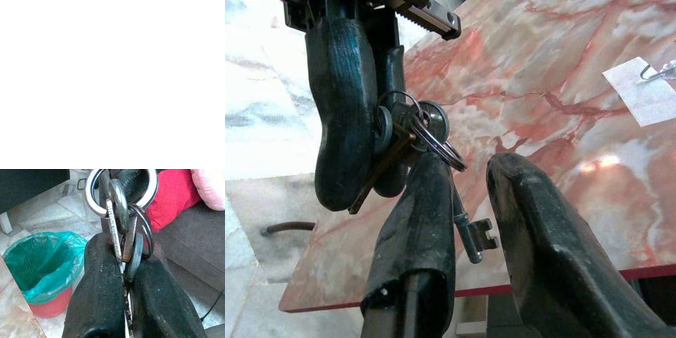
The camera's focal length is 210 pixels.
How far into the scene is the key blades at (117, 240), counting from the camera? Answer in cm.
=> Around 7.3 cm.
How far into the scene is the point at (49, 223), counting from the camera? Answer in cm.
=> Around 115.2 cm.
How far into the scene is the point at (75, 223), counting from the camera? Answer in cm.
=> Around 117.1 cm.
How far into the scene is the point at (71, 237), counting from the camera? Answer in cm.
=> Around 76.7 cm.
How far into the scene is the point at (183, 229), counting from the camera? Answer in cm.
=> Around 70.1 cm.
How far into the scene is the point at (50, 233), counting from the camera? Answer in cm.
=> Around 78.6 cm.
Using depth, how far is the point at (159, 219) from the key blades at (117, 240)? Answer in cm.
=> Around 60.9 cm, point to point.
